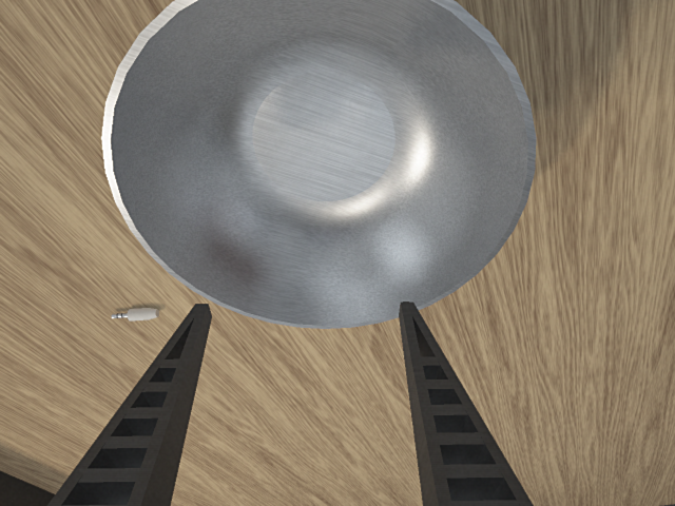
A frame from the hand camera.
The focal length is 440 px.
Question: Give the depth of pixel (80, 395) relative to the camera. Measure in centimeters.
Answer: It's roughly 40.8 centimetres from the lens.

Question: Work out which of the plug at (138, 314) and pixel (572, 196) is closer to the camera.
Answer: Pixel (572, 196) is closer to the camera.

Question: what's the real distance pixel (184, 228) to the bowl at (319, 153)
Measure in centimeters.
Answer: ~7.9 centimetres

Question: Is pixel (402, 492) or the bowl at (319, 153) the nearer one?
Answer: The bowl at (319, 153), it seems.

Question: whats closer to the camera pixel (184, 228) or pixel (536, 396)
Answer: Should be pixel (184, 228).

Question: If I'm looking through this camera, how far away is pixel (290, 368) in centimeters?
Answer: I'd estimate 37.5 centimetres.

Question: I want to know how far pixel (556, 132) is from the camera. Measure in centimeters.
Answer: Around 22.5 centimetres.

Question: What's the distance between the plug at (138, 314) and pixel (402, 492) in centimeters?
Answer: Straight line: 44.0 centimetres.

